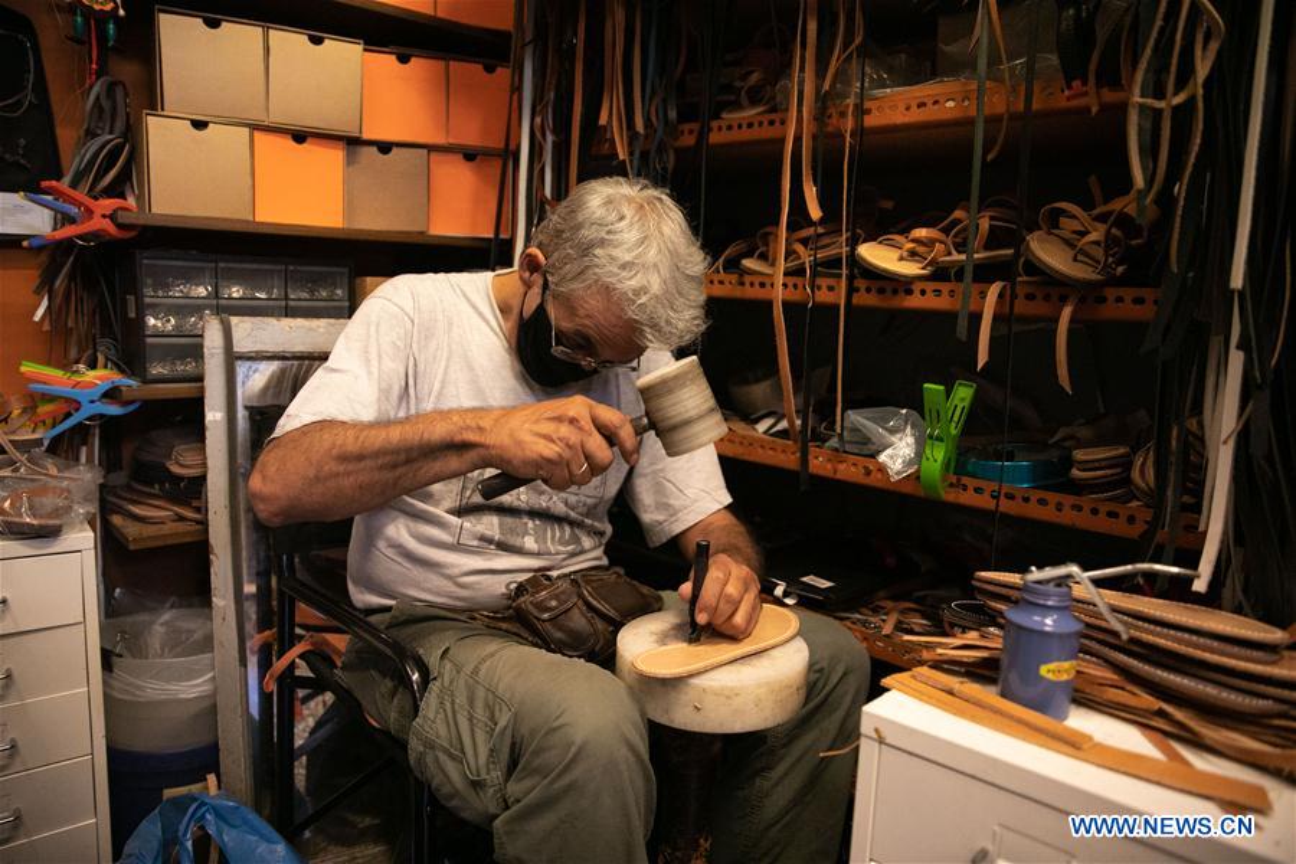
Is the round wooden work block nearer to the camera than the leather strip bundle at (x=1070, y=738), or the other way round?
The nearer one is the leather strip bundle.
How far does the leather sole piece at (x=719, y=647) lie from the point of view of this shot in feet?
Approximately 4.6 ft.
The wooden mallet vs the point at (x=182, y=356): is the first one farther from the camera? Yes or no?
no
